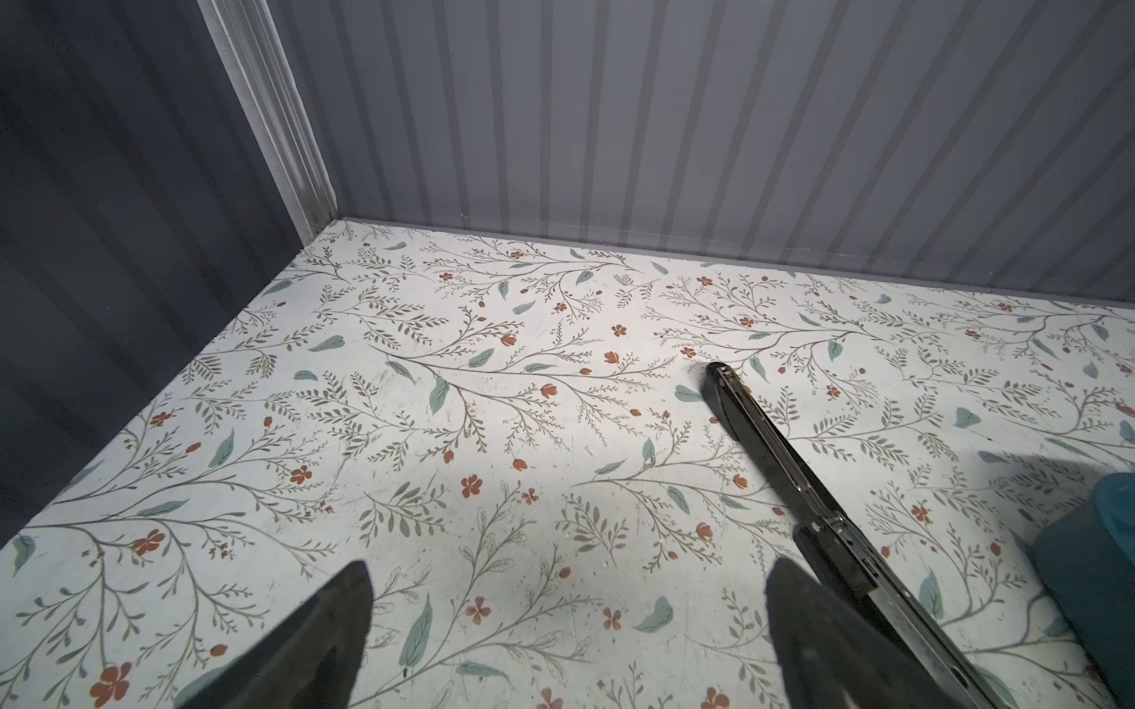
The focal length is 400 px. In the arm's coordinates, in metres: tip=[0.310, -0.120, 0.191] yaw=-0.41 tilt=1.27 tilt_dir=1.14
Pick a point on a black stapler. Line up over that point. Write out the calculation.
Black stapler: at (787, 467)
Going straight down, the gripper lands at: (545, 705)
Error right in the picture ≈ 0.176 m
Error up in the picture ≈ 0.124 m
Picture right, in the arm's axes = (cos(yaw), sin(yaw)) = (cos(-0.41), sin(-0.41)) = (0.917, -0.399)
Picture up, in the arm's axes = (-sin(yaw), cos(yaw)) = (0.399, 0.917)
Move = error right × picture right + error up × picture up = 0.176 × (0.917, -0.399) + 0.124 × (0.399, 0.917) = (0.211, 0.043) m
Goal = tip + move = (0.310, -0.120) + (0.211, 0.043) = (0.521, -0.077) m
Distance to move = √(0.211² + 0.043²) = 0.215 m
Lined up already (within 0.02 m)? 0.215 ≥ 0.02, so no
